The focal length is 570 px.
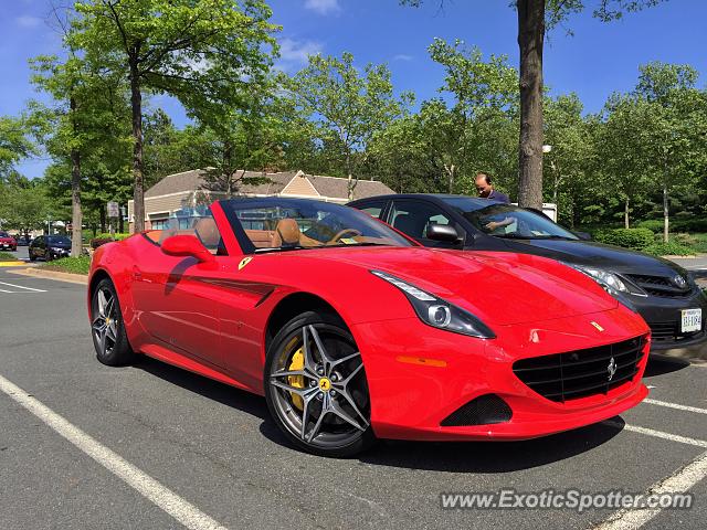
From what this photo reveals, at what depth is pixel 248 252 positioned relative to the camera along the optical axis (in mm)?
3533

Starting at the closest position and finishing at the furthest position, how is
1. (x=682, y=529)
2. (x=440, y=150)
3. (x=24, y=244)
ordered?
(x=682, y=529) < (x=440, y=150) < (x=24, y=244)

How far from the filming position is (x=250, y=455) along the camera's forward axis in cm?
296

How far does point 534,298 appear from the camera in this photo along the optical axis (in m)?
2.81

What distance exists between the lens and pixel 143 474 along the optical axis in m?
2.74

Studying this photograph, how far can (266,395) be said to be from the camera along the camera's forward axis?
3.06 meters

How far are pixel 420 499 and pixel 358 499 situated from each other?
10.4 inches

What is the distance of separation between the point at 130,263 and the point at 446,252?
2600 millimetres

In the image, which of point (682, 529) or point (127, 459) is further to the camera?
point (127, 459)

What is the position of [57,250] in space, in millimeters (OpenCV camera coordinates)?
(-15483, -781, 29781)

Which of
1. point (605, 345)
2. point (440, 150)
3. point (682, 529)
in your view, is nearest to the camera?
point (682, 529)

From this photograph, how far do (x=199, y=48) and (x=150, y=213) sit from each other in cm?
3585

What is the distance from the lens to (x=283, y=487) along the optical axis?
257 cm

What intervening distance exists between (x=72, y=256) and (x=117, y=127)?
527 centimetres

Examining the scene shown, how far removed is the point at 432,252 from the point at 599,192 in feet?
128

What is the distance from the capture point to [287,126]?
98.6ft

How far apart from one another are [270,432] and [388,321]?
1196 mm

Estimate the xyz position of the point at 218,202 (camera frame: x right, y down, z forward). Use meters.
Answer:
(-0.95, -0.44, 3.98)

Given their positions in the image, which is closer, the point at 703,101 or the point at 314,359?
the point at 314,359

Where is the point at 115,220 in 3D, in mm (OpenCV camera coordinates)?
(-27066, -5087, 64625)

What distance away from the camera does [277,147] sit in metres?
28.1

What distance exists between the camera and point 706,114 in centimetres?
3034
